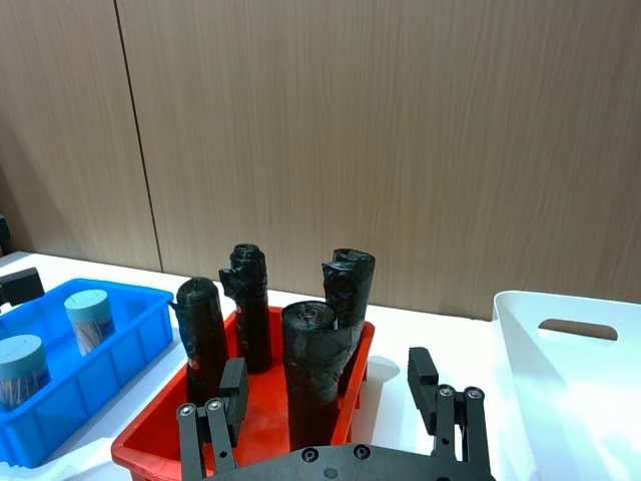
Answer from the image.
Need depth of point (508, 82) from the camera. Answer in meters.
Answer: The depth is 0.477 meters.
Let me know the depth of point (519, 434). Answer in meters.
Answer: About 0.267 meters.
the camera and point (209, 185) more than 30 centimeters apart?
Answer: Yes.
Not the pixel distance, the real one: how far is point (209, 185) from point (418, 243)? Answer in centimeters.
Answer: approx 35.4 centimeters
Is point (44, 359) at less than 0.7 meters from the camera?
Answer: Yes.
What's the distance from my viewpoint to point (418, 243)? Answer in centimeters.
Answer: Its depth is about 58.8 centimeters.
